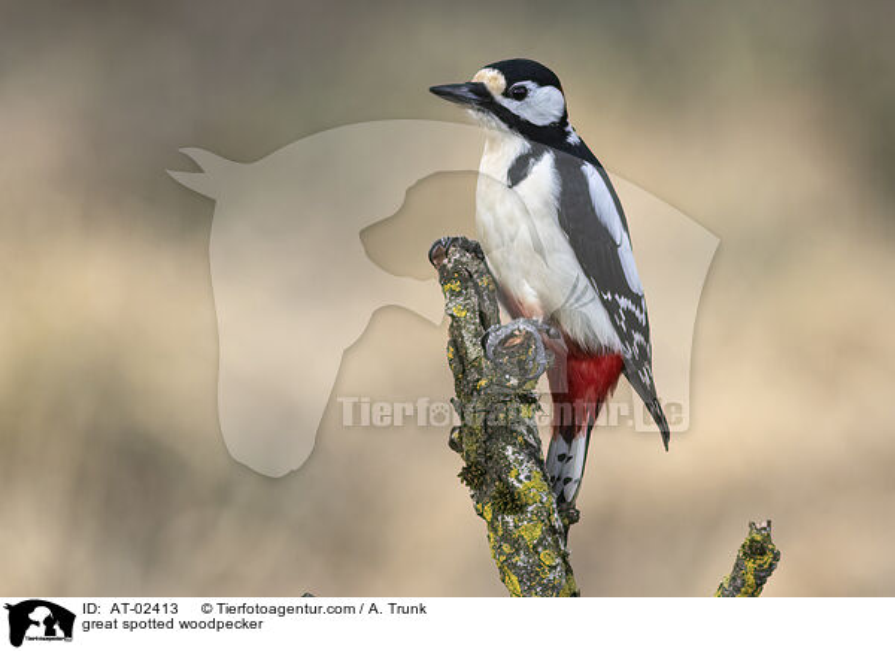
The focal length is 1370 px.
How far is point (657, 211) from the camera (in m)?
0.756
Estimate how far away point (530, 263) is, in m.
0.667
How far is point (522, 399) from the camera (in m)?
0.605
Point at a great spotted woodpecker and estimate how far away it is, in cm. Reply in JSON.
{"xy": [560, 251], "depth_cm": 67.2}
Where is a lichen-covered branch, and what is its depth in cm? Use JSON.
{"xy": [501, 426], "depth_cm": 60.3}
